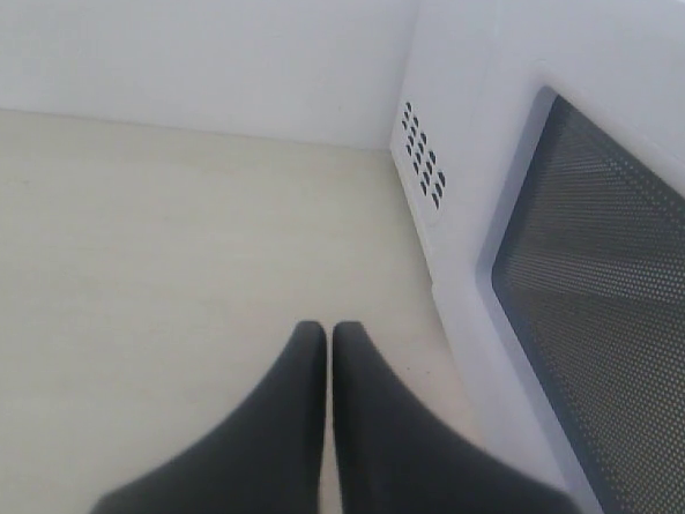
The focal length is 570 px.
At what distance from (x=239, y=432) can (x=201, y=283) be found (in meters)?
0.364

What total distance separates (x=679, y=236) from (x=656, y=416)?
0.067 meters

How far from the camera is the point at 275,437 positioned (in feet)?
0.235

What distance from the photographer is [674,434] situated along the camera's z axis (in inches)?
8.24

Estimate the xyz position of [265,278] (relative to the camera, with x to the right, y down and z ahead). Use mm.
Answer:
(-60, 17, 440)

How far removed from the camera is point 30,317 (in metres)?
0.372

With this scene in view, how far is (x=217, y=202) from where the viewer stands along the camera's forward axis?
521 mm

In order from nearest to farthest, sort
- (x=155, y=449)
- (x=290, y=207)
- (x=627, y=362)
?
1. (x=627, y=362)
2. (x=155, y=449)
3. (x=290, y=207)

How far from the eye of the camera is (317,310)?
42.0 cm

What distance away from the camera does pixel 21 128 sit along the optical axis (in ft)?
1.912

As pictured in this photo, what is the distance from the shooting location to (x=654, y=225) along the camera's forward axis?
8.85 inches

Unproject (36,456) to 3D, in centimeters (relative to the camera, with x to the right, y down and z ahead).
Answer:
(-15.6, 10.1, 29.4)

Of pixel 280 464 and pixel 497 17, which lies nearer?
pixel 280 464

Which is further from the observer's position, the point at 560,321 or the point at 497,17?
the point at 497,17

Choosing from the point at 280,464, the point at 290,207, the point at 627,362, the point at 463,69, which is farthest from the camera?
the point at 290,207

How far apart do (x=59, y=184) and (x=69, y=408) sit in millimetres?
260

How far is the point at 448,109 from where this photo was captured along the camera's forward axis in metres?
0.442

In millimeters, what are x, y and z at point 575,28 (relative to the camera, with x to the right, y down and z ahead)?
(109, -107, 265)

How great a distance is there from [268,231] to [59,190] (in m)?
0.189

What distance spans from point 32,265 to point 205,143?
253 mm

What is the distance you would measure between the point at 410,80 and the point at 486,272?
0.273 m

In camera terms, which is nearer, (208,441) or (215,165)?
(208,441)

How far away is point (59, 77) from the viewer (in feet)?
1.931
